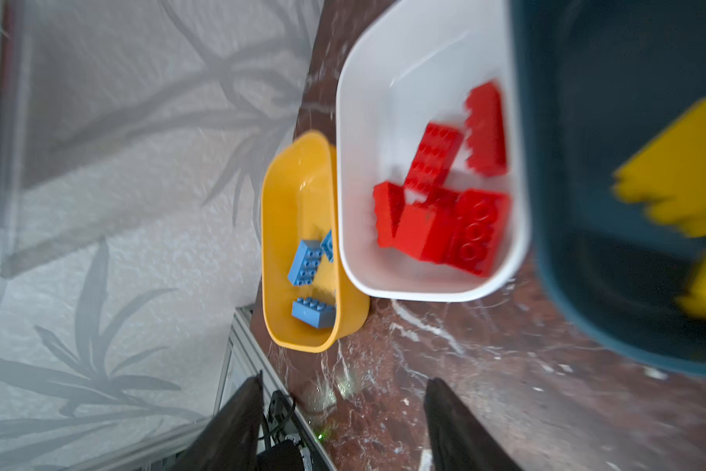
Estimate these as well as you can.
The lateral offset of the white tub located at <435, 48> from the gripper fingertips is 10 cm right.
In gripper coordinates, the vertical delta from the gripper's pointing axis to the white tub located at <435, 48> is 13 cm up.
Moving straight along its axis, the tool tip reaches the level of the white tub located at <435, 48> after 26 cm.
Right now, the blue neighbour located at <307, 259> is 29 cm from the gripper tips.
